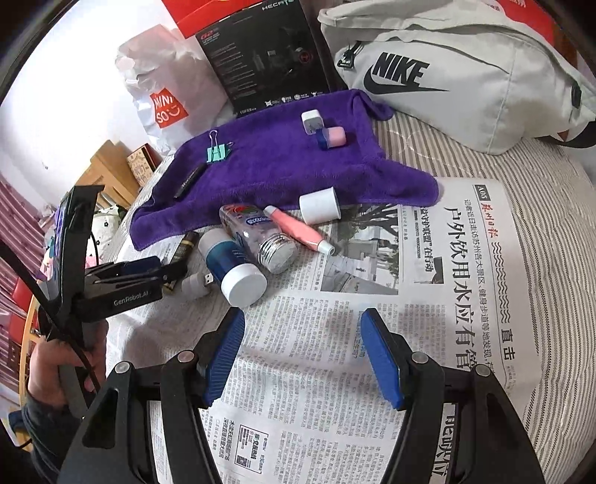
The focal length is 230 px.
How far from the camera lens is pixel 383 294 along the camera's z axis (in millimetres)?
158

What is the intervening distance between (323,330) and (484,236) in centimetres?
15.3

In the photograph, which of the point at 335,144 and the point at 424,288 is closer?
the point at 424,288

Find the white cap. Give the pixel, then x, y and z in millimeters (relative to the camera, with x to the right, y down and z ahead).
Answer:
(319, 206), at (14, -40, 189)

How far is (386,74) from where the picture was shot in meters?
0.224

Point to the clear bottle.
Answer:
(261,235)

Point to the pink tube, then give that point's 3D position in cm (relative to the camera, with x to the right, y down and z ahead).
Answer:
(298, 231), at (-0.4, -1.9, 19.8)

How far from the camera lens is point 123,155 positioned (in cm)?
66.5

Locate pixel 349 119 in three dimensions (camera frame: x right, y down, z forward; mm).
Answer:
(65, -187, 276)

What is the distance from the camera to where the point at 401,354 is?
7.7 centimetres

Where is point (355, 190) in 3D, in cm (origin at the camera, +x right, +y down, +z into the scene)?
(4.6, -5.6, 19.5)

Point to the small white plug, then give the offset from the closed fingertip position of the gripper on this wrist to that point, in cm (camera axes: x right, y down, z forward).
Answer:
(197, 284), offset (-9.6, -0.9, 6.2)

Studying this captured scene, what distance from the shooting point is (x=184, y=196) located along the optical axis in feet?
1.025

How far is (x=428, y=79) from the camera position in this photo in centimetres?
17.9

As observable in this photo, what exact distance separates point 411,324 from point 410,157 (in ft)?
0.609

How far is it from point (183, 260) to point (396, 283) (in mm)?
217

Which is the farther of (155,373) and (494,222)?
(494,222)

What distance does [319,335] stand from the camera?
0.155 metres

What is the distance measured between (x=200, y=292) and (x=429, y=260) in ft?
0.649

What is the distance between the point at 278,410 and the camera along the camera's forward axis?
12.9cm

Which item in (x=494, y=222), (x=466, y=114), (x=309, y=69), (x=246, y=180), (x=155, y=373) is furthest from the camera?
(x=309, y=69)
